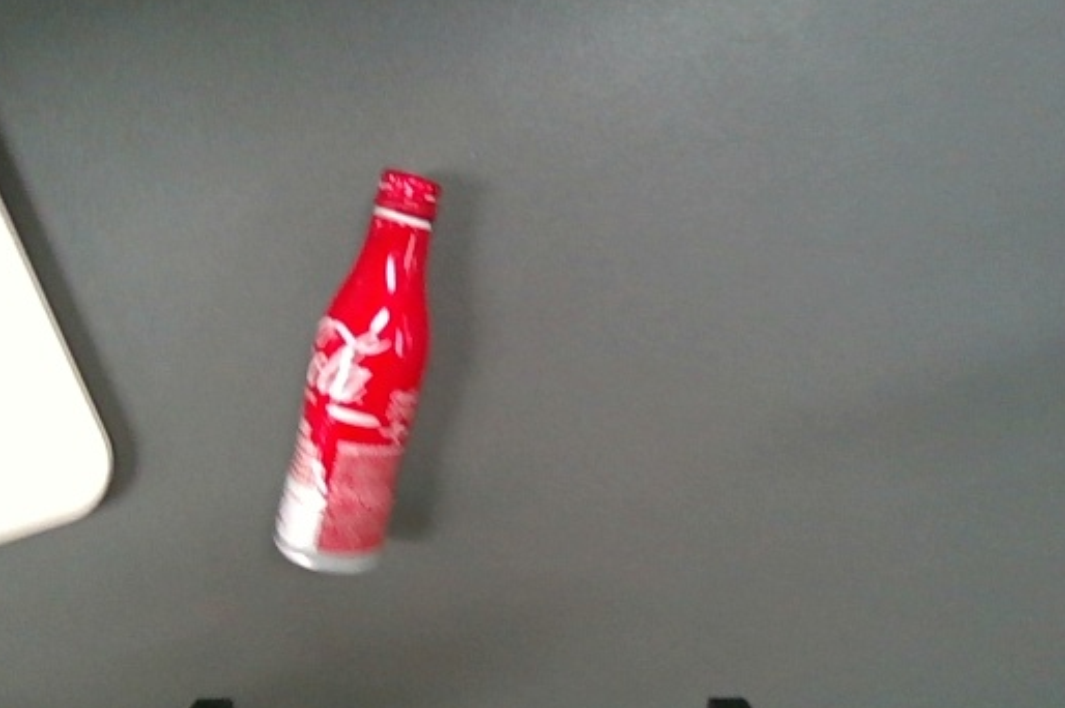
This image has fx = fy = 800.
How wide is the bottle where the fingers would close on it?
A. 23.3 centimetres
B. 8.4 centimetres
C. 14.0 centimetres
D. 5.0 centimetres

D

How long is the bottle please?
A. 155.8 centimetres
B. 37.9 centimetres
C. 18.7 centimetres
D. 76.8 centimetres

C

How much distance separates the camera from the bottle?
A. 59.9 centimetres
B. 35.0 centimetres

B

